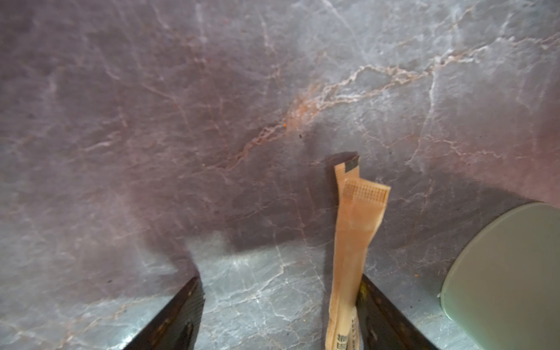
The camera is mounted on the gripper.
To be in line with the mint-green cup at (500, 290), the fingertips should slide 12.6 centimetres right.
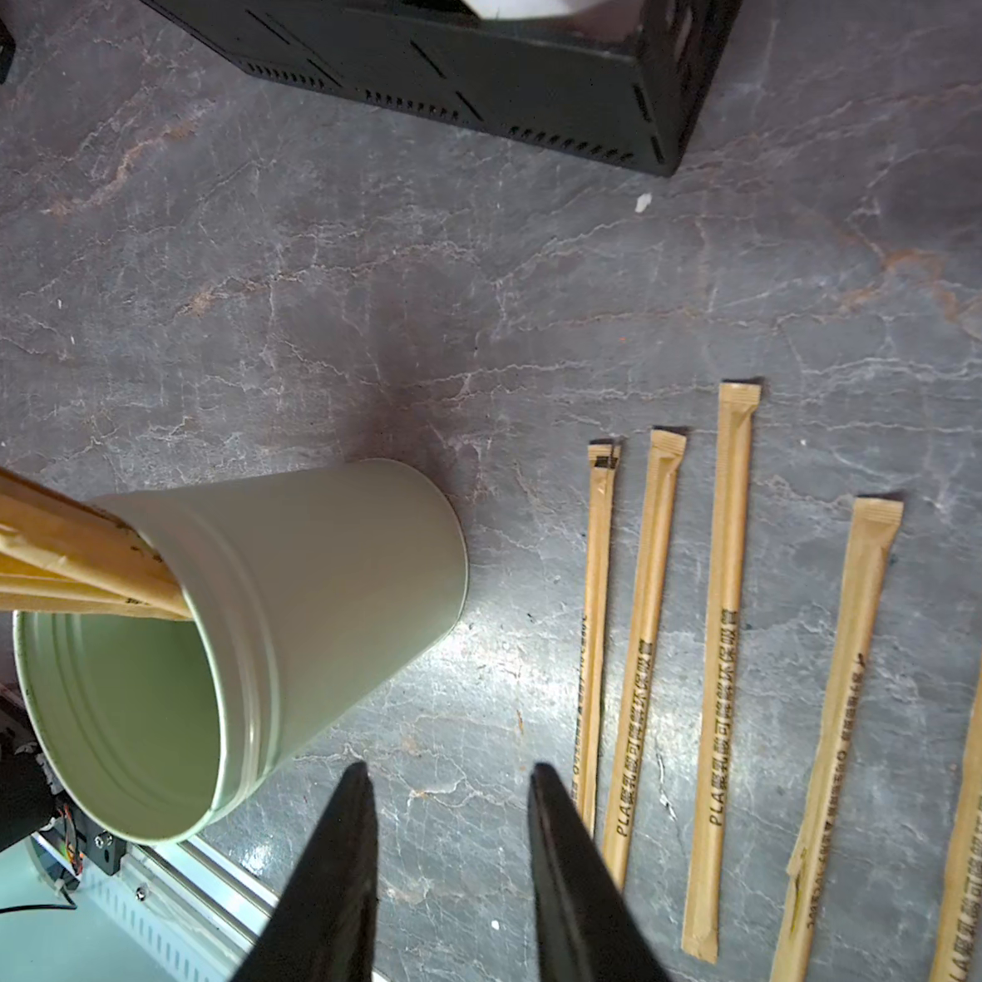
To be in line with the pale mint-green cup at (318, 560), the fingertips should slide 5.0 centimetres left.
